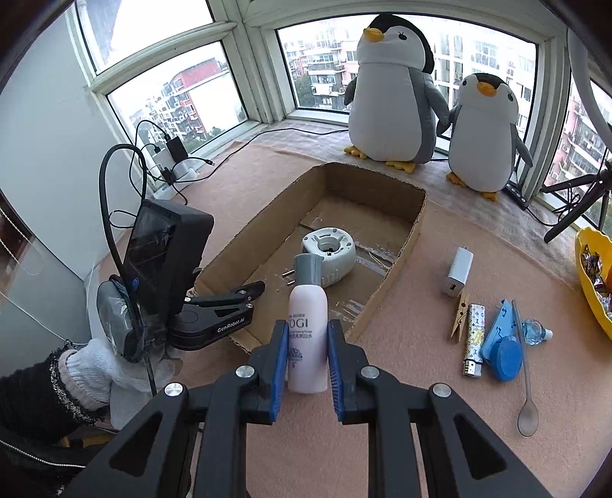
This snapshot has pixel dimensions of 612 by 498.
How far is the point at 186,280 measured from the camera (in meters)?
0.156

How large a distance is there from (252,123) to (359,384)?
780 millimetres

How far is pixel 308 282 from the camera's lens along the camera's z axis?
119 mm

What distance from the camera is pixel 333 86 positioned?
19.71 inches

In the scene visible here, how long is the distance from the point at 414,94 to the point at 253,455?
0.538 metres

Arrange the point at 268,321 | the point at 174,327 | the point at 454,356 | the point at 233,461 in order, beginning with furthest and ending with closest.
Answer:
the point at 268,321, the point at 454,356, the point at 174,327, the point at 233,461

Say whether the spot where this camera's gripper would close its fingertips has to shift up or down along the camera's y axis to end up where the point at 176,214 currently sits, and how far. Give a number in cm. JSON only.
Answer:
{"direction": "up", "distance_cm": 7.2}

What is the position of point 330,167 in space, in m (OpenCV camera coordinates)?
(0.035, -0.146, 0.331)

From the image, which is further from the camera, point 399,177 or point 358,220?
point 399,177

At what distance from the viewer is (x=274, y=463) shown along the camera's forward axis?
0.568 feet

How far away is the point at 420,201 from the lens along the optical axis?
10.50 inches

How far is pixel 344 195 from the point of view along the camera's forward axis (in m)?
0.353

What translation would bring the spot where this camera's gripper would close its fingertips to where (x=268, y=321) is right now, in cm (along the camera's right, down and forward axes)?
(-4.6, 2.7, 13.6)

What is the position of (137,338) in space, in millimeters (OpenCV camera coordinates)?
(-115, 49, 125)

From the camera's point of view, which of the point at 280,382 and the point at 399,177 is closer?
the point at 280,382

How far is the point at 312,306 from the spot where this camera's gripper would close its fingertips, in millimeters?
25

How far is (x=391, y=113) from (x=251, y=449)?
512 millimetres

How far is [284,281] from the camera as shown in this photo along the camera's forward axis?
0.960ft

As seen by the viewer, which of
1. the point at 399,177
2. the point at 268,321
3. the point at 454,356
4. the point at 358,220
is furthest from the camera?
the point at 399,177

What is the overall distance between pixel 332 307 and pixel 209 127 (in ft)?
2.101

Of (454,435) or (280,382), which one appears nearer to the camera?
(454,435)

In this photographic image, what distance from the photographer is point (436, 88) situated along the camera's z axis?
0.270 m

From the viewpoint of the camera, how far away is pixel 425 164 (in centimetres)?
39.2

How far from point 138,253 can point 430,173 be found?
1.499 ft

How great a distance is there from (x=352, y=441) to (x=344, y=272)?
17.8cm

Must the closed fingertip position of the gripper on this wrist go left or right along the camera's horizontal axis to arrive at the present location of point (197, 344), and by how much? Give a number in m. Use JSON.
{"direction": "left", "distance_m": 0.085}

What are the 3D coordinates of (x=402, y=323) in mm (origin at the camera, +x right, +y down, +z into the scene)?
(104, 62, 236)
